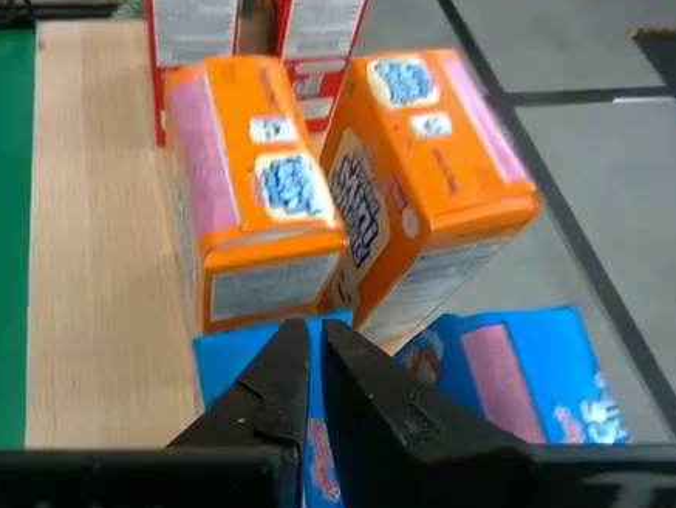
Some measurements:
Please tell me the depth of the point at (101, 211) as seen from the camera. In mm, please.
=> 258mm.
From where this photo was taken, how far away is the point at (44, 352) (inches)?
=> 8.5in.
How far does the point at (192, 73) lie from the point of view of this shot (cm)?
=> 15.3cm.
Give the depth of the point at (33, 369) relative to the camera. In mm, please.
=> 212mm.
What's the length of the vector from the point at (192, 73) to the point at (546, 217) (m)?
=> 1.615m.
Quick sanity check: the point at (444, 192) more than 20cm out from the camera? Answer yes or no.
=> No.
